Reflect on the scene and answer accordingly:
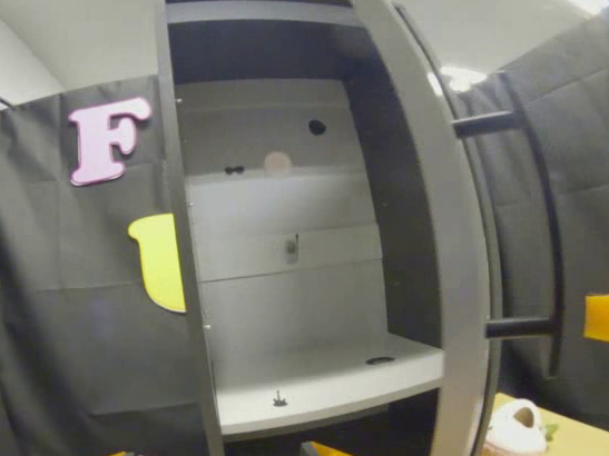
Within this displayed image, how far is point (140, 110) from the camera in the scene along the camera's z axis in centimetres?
106.8

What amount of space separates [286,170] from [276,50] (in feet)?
0.896

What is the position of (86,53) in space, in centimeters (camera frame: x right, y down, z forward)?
(-157.8, -166.8, 213.9)

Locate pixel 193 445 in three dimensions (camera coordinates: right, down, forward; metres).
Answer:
(-0.274, 0.691, 0.786)

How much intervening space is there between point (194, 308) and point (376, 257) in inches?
18.93

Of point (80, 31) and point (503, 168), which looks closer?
point (503, 168)

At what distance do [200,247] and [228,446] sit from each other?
471 millimetres

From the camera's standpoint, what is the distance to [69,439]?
0.681 metres

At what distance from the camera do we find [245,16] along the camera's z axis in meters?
0.447

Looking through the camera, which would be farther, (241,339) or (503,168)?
(503,168)

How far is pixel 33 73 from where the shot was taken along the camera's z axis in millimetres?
1789

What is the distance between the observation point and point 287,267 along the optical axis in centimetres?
67.8

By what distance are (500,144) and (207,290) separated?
3.562 feet

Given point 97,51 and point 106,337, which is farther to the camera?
point 97,51

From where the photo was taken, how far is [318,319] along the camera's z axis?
680mm

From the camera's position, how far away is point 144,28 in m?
2.087

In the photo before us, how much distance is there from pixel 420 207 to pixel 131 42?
106.50 inches

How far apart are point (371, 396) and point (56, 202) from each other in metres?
1.041

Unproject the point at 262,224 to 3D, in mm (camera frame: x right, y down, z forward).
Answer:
(-80, -9, 679)

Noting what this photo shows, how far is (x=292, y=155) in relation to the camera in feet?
2.377

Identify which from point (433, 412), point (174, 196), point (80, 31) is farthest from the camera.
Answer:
point (80, 31)

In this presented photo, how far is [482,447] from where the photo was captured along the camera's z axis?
0.384 m

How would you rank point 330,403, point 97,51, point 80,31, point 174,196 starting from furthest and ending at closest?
point 97,51
point 80,31
point 330,403
point 174,196
